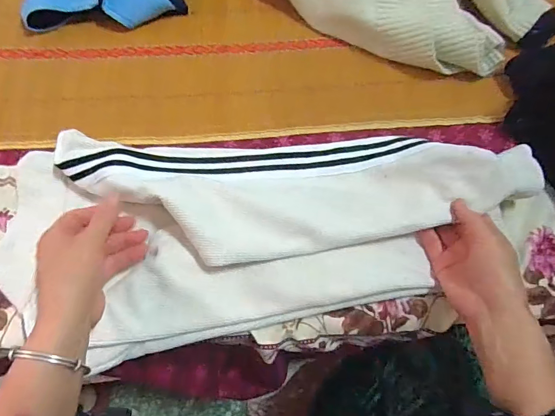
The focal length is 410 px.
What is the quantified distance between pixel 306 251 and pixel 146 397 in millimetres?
548

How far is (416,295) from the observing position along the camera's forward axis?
469 mm

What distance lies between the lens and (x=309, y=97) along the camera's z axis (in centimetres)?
55.2

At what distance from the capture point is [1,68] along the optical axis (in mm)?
538

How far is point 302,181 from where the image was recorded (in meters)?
0.484

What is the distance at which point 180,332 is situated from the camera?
16.81 inches

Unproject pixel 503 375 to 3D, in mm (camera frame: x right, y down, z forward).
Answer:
(203, 151, 377)

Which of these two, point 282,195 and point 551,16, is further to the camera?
point 551,16

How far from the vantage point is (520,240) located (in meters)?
0.490

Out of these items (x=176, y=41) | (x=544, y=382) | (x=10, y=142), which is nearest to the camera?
(x=544, y=382)

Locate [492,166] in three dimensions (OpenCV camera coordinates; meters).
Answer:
(0.236, -0.045, 0.460)

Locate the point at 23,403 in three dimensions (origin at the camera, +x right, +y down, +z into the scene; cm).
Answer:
(-18.8, 14.5, 29.9)

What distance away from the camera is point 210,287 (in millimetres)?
435

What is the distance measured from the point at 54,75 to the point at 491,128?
22.76 inches

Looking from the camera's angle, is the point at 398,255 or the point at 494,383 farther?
the point at 398,255

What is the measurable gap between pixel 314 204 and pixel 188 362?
0.836ft

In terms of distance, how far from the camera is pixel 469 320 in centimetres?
41.1

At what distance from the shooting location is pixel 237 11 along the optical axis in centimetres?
60.4

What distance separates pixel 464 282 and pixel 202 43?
18.04 inches

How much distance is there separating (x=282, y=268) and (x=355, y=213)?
10.3 cm

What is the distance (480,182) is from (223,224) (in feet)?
0.929

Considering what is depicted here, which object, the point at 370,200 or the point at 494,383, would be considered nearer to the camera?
the point at 494,383

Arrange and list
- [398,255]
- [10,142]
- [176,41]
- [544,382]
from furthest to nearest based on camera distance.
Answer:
[176,41] > [10,142] > [398,255] > [544,382]
